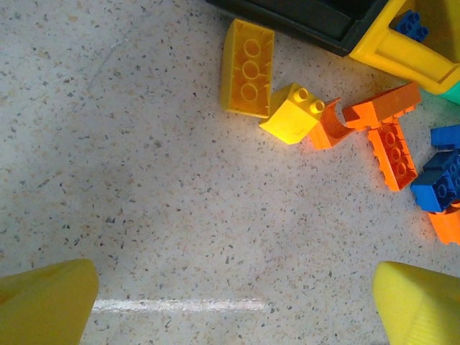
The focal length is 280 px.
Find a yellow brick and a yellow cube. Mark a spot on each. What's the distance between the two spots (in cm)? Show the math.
Yellow brick: pixel (248, 46), depth ~ 19.5 cm
Yellow cube: pixel (296, 109), depth ~ 20.0 cm
Offset across the image ~ 5.6 cm
Depth offset = 20.0 - 19.5 = 0.5 cm
Distance = sqrt(offset across the image**2 + depth offset**2) = sqrt(5.6**2 + 0.5**2) = 5.6 cm
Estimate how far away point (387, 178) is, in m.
0.265
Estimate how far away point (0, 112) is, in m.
0.154
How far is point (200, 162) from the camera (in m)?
0.199
